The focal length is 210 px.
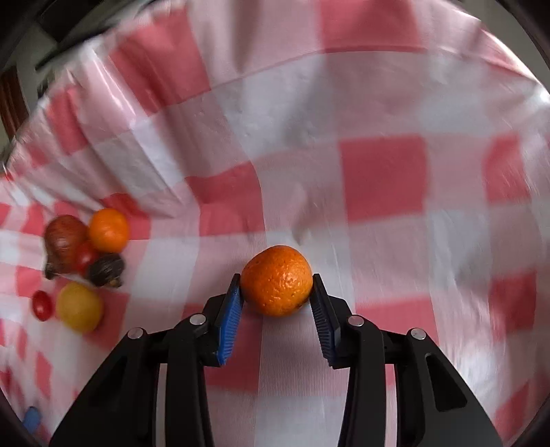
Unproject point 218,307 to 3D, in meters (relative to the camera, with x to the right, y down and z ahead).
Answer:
(-0.026, 0.035, 0.088)

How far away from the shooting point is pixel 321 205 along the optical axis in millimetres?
136

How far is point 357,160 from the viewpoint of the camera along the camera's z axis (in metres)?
0.12

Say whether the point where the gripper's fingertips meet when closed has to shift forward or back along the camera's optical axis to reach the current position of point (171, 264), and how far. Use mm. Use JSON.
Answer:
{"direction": "forward", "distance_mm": 26}

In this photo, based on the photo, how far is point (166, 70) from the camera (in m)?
0.07

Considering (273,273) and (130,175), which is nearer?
(273,273)

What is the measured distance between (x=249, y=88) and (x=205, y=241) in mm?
118

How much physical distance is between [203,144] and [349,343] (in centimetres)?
12.8

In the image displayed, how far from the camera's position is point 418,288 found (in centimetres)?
11.5

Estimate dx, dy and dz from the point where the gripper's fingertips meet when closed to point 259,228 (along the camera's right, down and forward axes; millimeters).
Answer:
(-13, -36, 25)

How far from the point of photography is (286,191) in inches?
5.56

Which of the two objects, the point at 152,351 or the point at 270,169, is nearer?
the point at 152,351

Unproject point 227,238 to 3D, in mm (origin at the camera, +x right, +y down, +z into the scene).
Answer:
(-37, 8, 160)

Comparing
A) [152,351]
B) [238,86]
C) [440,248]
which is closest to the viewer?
[152,351]

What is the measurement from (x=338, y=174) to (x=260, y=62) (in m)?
0.08

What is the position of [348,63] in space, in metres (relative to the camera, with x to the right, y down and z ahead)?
(0.036, -0.082, 0.077)

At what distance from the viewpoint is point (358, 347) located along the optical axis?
62 mm

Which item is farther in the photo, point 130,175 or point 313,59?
point 130,175

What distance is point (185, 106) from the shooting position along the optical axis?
0.305ft

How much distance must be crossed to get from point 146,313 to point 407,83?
0.744 ft

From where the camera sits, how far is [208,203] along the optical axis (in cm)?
16.2

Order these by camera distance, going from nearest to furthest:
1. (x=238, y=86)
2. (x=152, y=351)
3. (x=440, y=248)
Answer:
(x=152, y=351) → (x=238, y=86) → (x=440, y=248)

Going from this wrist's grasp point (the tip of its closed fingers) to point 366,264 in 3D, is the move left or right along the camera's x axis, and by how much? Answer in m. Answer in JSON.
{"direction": "right", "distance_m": 0.059}

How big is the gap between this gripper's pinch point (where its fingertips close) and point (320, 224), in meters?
0.05

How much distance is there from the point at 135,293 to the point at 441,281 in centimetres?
23.5

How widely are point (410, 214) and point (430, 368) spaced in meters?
0.10

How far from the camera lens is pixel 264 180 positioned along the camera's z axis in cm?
14.1
